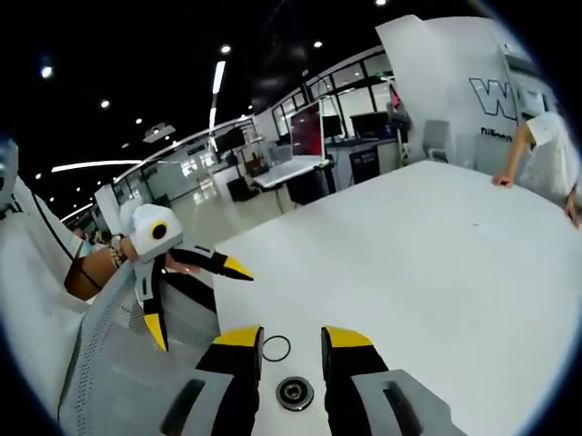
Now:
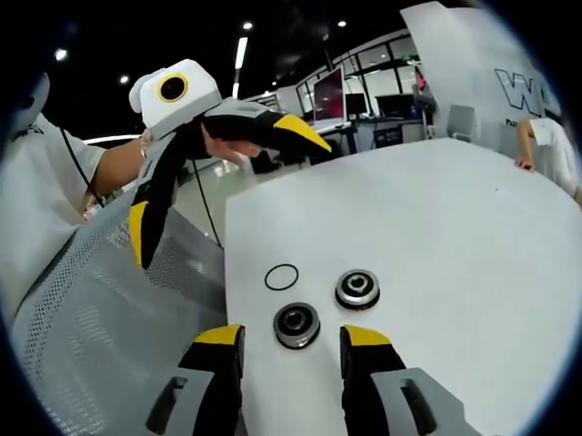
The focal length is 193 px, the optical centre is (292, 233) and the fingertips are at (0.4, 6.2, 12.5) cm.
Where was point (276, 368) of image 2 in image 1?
[283, 426]
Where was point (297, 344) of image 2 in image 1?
[297, 408]
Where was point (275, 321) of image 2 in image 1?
[277, 391]
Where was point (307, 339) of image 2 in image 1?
[305, 404]
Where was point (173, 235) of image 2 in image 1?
[169, 310]
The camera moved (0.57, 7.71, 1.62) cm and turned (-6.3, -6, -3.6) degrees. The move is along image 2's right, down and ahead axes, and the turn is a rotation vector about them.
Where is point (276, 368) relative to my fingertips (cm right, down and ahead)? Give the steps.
Same point in image 1: (283, 426)
Lens distortion: too large to triangulate
Depth by eye ≈ 13.7 cm
Right of the camera ≈ -1.4 cm
Down from the camera ≈ 11.7 cm
Offset = (right, down, depth) - fingertips = (-1.4, 11.7, 13.7) - (0.4, 6.2, 12.5) = (-1.8, 5.5, 1.2) cm
Between the fingers? no
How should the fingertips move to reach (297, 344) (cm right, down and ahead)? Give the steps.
Same point in image 1: (297, 408)
Lens distortion: too large to triangulate
Depth by eye ≈ 14.3 cm
Right of the camera ≈ 0.4 cm
Down from the camera ≈ 9.4 cm
Offset = (right, down, depth) - fingertips = (0.4, 9.4, 14.3) - (0.4, 6.2, 12.5) = (0.0, 3.2, 1.8) cm
Between the fingers? no
